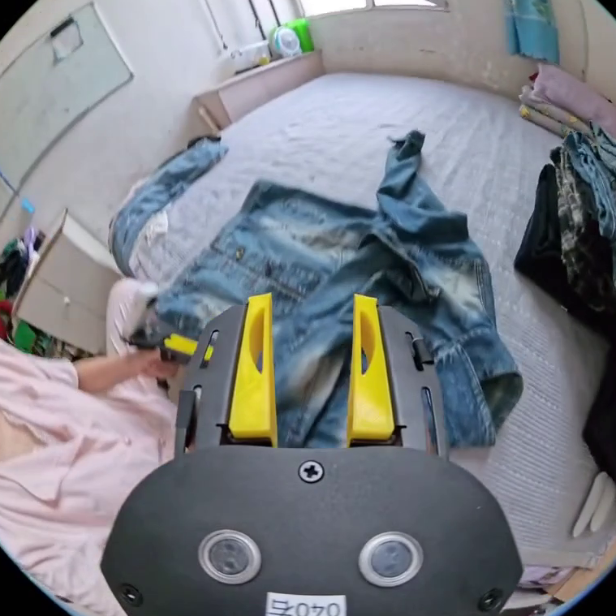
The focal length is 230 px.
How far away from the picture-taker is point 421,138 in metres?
0.541

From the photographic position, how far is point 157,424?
456mm

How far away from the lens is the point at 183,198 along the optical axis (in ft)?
2.701

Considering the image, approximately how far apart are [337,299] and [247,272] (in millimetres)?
228

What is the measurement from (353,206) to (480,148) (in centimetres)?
63.2

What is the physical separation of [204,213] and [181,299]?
36.5 cm

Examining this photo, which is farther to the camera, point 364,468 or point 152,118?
point 152,118

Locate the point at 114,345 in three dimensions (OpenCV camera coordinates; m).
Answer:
(-0.571, 0.117, 0.527)

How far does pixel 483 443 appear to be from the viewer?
0.250 metres

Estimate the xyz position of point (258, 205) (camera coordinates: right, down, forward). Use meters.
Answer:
(-0.146, -0.296, 0.615)

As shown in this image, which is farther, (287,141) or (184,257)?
(287,141)

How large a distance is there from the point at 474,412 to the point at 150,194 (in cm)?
129.9

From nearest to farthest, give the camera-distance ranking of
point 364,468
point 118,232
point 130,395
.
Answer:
point 364,468
point 130,395
point 118,232

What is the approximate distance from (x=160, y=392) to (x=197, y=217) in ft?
1.920

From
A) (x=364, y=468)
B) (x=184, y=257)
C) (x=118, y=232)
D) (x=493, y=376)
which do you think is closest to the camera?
(x=364, y=468)

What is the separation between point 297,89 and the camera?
1288 mm

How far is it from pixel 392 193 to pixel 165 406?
0.838 m

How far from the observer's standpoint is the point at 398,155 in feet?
1.863

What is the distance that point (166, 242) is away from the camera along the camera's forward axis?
69.4 cm

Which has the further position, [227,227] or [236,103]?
[236,103]

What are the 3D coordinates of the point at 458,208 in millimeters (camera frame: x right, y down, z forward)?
(393, -256, 478)

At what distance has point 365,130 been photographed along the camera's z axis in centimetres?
75.5

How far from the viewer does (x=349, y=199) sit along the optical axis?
57.7cm
